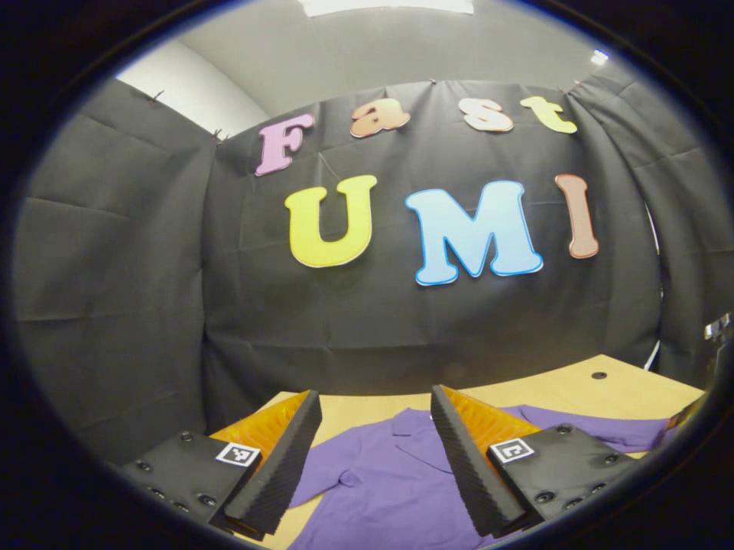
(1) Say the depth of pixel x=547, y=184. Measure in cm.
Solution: Its depth is about 60.9 cm.
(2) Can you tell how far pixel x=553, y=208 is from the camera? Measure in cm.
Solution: Estimated at 59.9 cm.
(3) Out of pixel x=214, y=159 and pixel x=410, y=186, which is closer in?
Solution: Pixel x=410, y=186 is nearer.
